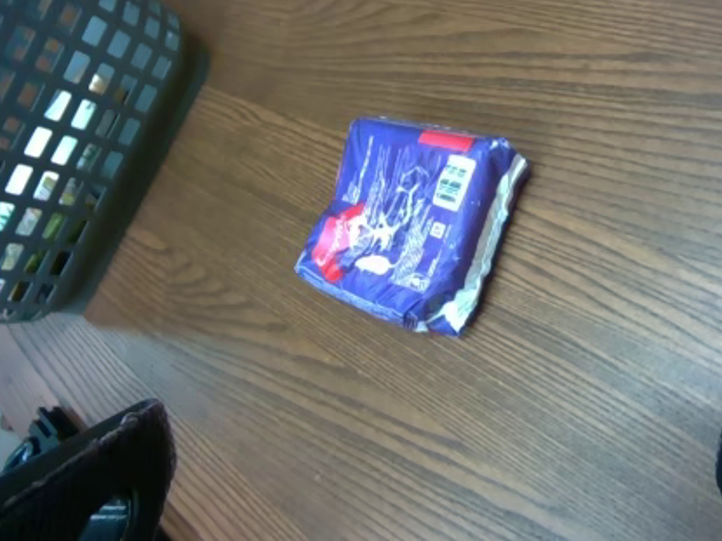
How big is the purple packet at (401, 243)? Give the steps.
Real size ≈ 12.7 cm
Opposite edges: (374, 316), (446, 129)
Size in the image = √((446 − 374)² + (316 − 129)²) = 200 px
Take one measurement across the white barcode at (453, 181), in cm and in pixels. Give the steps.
Real size ≈ 3.3 cm
Opposite edges: (444, 208), (462, 157)
Size in the image = √((462 − 444)² + (208 − 157)²) = 54 px
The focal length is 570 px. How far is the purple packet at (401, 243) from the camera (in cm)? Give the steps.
Distance = focal length × real size ÷ size in the image = 570 × 12.7 ÷ 200 = 36.2 cm
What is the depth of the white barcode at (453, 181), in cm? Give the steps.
Distance = focal length × real size ÷ size in the image = 570 × 3.3 ÷ 54 = 34.8 cm
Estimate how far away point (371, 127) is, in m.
0.389
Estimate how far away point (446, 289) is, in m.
0.345
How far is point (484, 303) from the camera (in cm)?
38.4
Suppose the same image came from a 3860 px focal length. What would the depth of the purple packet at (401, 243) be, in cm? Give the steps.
Distance = focal length × real size ÷ size in the image = 3860 × 12.7 ÷ 200 = 245.1 cm
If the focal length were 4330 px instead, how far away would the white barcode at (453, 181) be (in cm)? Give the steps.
Distance = focal length × real size ÷ size in the image = 4330 × 3.3 ÷ 54 = 264.6 cm
